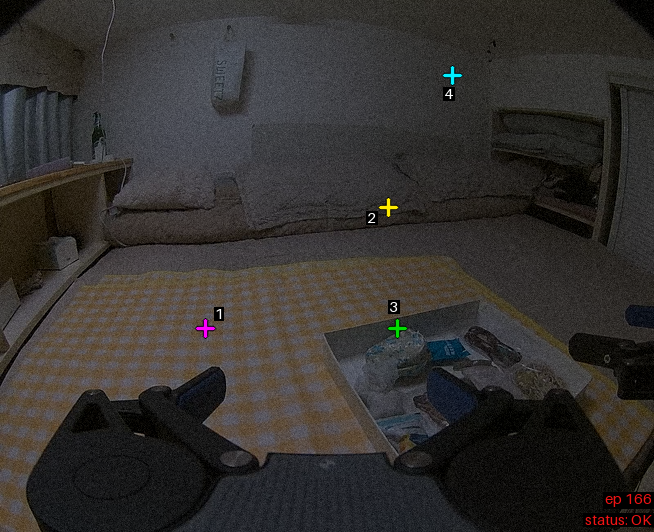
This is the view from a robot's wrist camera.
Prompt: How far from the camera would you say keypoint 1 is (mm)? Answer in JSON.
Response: {"answer_mm": 523}

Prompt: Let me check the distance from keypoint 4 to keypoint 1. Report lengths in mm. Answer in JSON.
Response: {"answer_mm": 1740}

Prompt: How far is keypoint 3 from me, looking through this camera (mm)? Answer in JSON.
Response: {"answer_mm": 471}

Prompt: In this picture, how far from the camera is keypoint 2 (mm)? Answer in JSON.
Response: {"answer_mm": 1116}

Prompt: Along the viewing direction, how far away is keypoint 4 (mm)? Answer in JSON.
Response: {"answer_mm": 1249}

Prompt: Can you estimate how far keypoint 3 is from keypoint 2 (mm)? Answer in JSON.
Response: {"answer_mm": 765}

